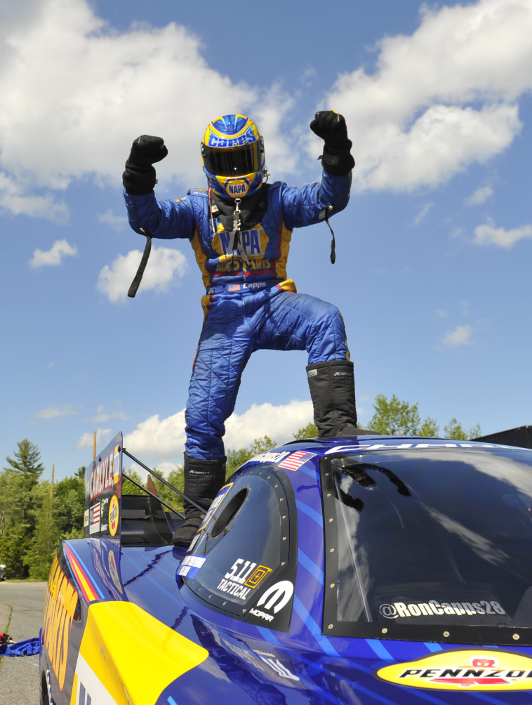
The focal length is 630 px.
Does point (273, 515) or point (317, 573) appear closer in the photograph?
point (317, 573)

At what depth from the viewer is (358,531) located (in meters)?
1.43

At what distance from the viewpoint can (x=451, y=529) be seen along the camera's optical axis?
4.88 feet

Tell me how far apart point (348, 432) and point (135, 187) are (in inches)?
75.2

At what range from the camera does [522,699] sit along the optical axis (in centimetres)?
95

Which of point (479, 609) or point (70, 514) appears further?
point (70, 514)

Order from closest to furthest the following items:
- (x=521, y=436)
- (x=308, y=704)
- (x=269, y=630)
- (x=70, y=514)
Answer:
(x=308, y=704)
(x=269, y=630)
(x=521, y=436)
(x=70, y=514)

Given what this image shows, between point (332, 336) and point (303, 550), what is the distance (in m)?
2.06

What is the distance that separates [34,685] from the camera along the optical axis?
376 cm

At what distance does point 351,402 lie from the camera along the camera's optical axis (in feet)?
10.6

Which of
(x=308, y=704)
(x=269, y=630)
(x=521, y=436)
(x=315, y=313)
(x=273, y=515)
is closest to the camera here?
(x=308, y=704)

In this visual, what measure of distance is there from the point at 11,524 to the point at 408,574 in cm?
7374

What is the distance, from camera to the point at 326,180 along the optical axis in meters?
3.60

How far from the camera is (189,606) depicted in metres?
1.64

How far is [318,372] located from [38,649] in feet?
7.38

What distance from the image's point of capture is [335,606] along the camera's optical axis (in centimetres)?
128

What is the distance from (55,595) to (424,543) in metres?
1.79

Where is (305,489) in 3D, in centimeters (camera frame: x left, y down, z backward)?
(-10, 34, -158)

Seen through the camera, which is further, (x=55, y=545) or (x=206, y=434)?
(x=55, y=545)

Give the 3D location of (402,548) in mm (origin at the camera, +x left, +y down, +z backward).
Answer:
(-309, 444, -1430)

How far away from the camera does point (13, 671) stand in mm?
4106

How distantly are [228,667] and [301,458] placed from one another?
2.30ft

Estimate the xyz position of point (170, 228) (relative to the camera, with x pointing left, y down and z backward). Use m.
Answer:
(0.60, -0.78, -3.96)
